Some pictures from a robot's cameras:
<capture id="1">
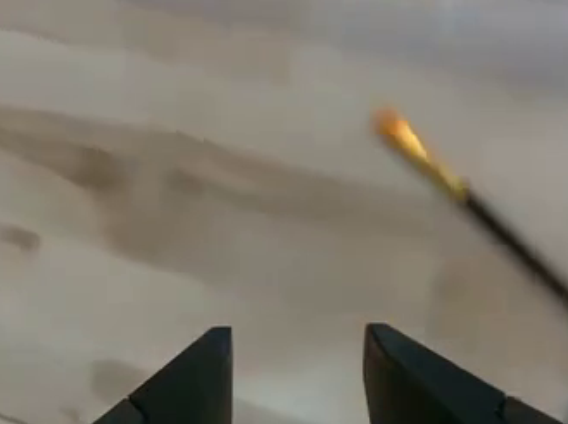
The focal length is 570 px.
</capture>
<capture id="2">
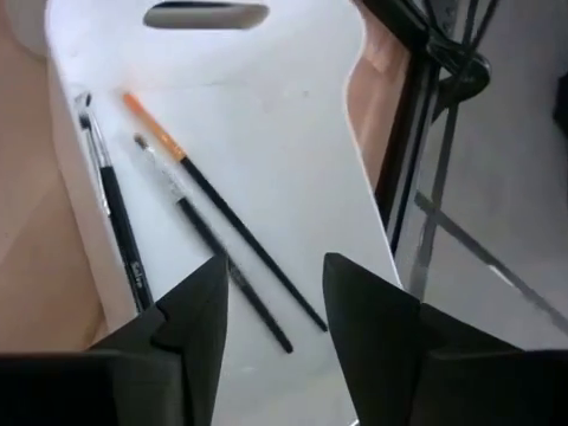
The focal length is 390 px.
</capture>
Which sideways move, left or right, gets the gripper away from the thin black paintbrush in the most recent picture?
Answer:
right
